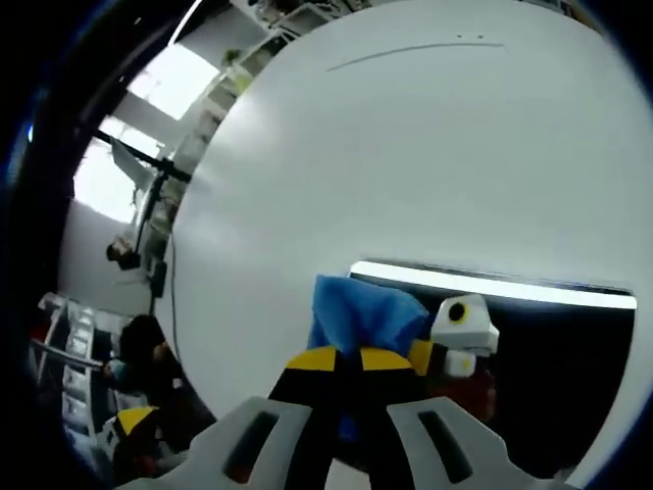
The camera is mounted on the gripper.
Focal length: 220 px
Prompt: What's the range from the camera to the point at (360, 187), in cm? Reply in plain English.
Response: The camera is separated from the point at (360, 187) by 17.1 cm.

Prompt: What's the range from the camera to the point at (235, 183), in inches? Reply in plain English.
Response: Along the camera's viewing axis, the point at (235, 183) is 12.0 in out.

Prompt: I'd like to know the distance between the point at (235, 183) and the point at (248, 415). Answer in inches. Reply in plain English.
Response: Measured point to point, the point at (235, 183) and the point at (248, 415) are 13.0 in apart.

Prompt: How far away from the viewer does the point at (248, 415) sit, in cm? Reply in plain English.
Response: Looking through the camera, the point at (248, 415) is about 5.0 cm away.

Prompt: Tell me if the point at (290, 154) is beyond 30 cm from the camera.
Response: No

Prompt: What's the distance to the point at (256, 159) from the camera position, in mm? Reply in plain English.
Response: The point at (256, 159) is at a depth of 287 mm.

